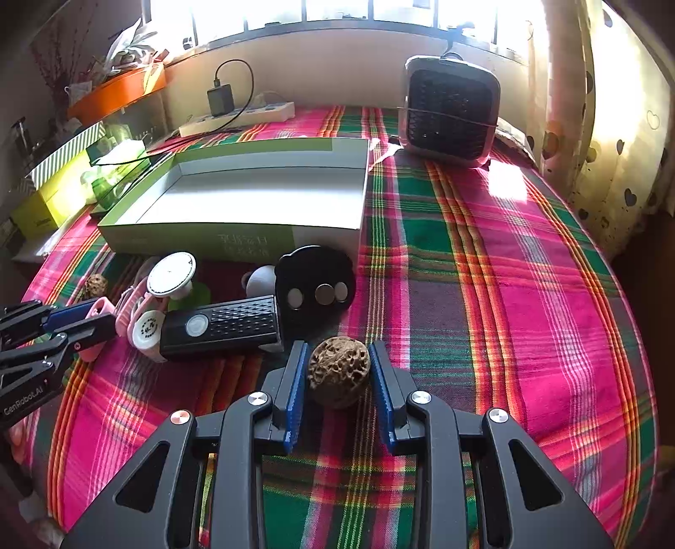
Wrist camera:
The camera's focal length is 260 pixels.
Q: How far into the scene is the walnut @ column 338, row 372, counting from the camera? No need to be exact. Use a full sentence.
A: Seen from the camera, the walnut @ column 338, row 372 lies at a depth of 4 inches.
Q: Is the walnut @ column 338, row 372 small enough across to fit a 2 inches opening? Write 1 for yes and 0 for no.
A: 1
Q: When you look at this photo, can you tell me which of the two, the plaid cloth @ column 486, row 290 or the small heater @ column 448, row 115, is positioned farther away from the camera that took it? Use a full sentence.
A: Checking the plaid cloth @ column 486, row 290 against the small heater @ column 448, row 115, the farther from the camera turns out to be the small heater.
